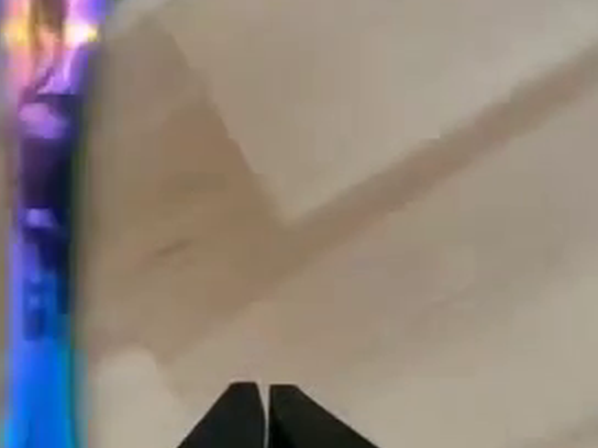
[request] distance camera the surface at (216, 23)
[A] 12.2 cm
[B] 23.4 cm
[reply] A
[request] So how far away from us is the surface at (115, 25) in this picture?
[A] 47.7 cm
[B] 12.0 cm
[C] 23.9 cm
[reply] B
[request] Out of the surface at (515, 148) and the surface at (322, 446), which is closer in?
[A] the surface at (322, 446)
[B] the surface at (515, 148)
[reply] A
